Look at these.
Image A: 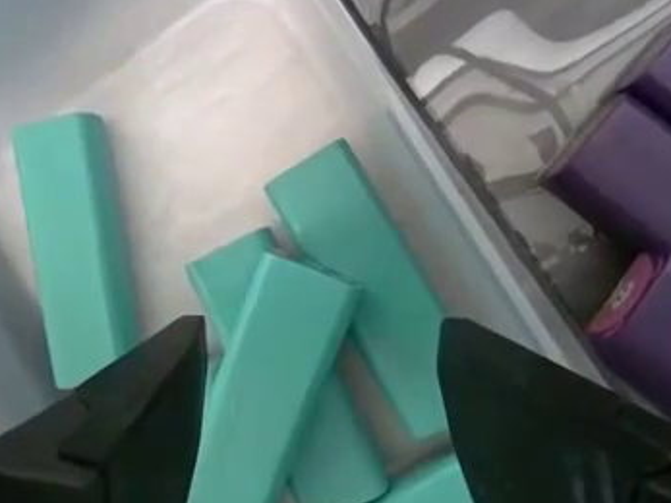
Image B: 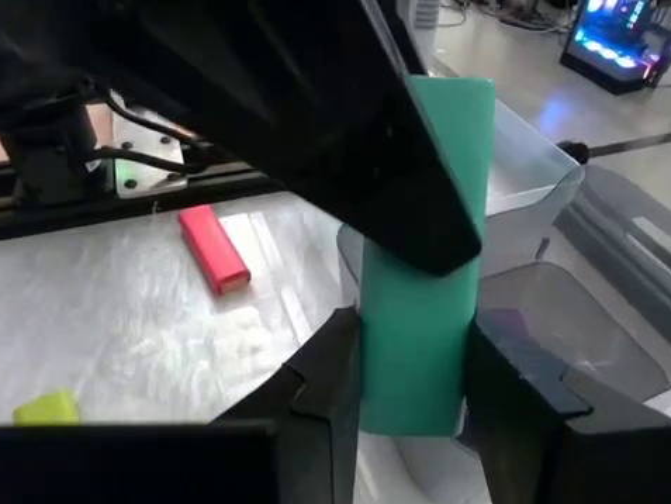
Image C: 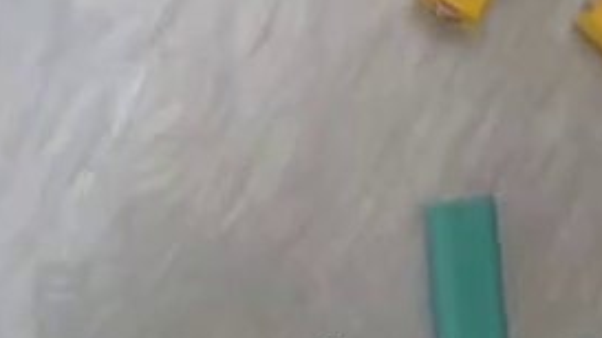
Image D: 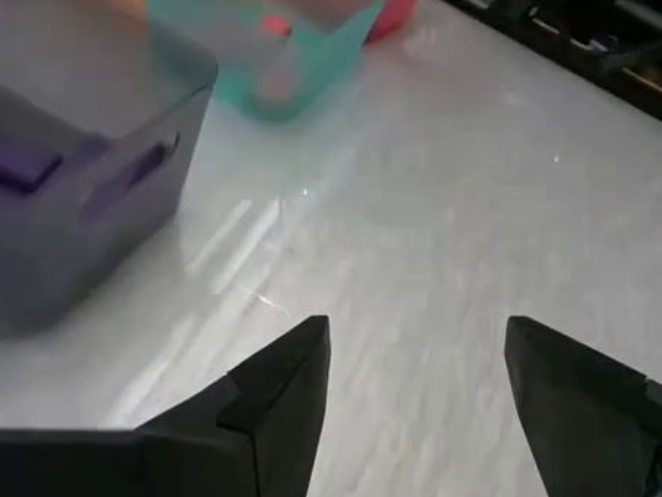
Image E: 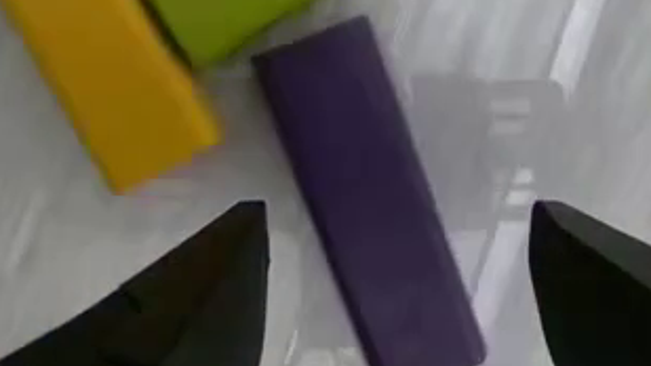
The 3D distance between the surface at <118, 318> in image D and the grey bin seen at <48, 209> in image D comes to 62 mm.
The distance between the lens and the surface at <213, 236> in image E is 92 mm.
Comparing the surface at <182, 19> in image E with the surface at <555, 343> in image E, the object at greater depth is the surface at <182, 19> in image E.
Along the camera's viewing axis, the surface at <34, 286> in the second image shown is 306 mm out.
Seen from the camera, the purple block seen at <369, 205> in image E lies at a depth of 136 mm.
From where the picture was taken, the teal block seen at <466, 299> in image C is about 249 mm away.
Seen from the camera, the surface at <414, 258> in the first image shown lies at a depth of 164 mm.
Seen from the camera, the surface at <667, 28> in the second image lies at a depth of 2487 mm.
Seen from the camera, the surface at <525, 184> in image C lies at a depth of 275 mm.
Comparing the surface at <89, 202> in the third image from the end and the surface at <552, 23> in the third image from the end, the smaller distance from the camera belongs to the surface at <89, 202> in the third image from the end.
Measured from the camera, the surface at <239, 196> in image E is 151 mm away.
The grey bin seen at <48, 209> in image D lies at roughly 177 mm from the camera.
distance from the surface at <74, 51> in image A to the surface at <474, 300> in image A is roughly 132 mm
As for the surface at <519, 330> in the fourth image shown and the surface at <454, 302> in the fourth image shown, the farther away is the surface at <454, 302> in the fourth image shown.
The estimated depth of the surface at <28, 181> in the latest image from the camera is 149 mm.
